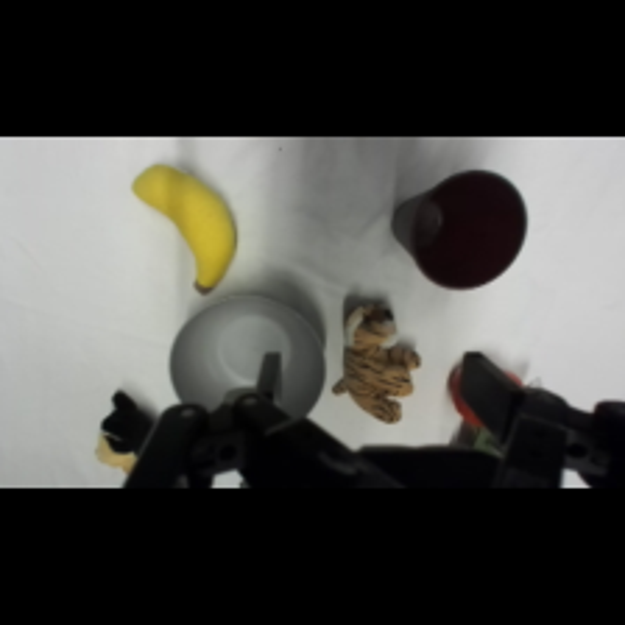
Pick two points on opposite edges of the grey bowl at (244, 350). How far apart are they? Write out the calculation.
Actual size ≈ 16.9 cm
Edge pixels: (174, 347), (322, 357)
Size in the image = √((322 − 174)² + (357 − 347)²) = 148 px
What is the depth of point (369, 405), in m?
0.395
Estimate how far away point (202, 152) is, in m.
0.368
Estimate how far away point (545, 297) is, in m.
0.429
